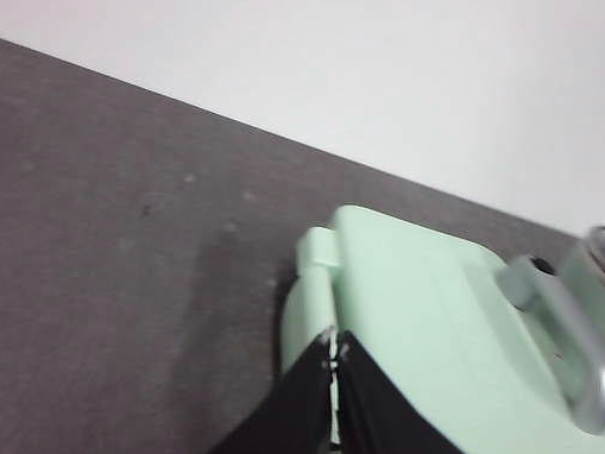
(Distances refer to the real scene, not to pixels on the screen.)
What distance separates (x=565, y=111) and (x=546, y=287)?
487 millimetres

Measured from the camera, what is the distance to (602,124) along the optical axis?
77.2 cm

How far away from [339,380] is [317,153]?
0.654m

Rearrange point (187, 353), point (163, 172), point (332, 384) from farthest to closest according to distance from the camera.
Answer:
point (163, 172), point (187, 353), point (332, 384)

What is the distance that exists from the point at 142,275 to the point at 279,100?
0.382 metres

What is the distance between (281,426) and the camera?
0.082m

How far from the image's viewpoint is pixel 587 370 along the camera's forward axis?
31.5 centimetres

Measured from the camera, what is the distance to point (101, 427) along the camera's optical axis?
1.006 ft

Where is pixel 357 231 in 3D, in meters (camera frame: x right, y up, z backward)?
(0.042, -0.003, -0.410)

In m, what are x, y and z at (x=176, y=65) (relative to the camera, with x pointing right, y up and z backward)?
(-0.158, 0.204, -0.692)

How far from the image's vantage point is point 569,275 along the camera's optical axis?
1.365 ft

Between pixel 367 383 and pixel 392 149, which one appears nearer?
pixel 367 383

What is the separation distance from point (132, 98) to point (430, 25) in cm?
38.3

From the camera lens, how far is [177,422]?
32.5 cm

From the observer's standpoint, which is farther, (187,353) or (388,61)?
(388,61)

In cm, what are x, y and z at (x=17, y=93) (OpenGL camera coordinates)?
(-29.0, 13.7, -57.0)

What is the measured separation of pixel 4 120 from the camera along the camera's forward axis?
20.45 inches

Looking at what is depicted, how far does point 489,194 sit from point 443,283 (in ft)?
1.586

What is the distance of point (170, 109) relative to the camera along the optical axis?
677 millimetres

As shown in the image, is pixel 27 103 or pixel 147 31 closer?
pixel 27 103

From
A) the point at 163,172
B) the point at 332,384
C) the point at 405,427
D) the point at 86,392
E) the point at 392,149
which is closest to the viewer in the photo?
the point at 405,427

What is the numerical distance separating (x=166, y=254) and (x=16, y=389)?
161 mm

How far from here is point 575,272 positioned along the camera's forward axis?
1.346ft
